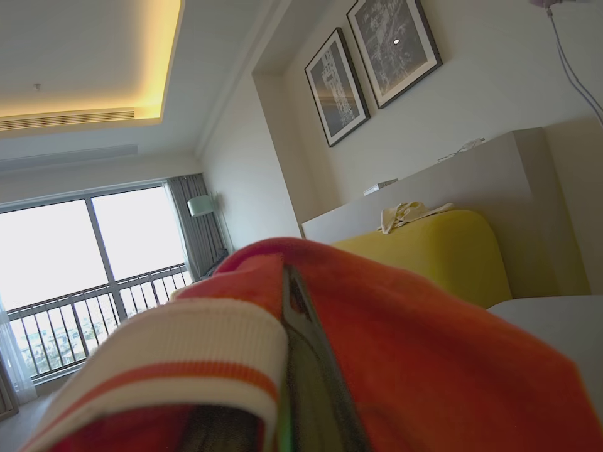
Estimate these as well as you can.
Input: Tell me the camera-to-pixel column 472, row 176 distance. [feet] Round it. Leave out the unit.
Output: 4
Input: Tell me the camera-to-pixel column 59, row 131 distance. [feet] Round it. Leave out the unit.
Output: 8
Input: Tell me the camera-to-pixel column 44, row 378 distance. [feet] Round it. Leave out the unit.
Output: 9
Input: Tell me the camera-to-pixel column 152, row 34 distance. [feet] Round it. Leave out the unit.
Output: 7
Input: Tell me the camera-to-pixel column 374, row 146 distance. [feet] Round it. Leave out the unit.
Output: 6
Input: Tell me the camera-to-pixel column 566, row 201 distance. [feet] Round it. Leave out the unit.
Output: 4
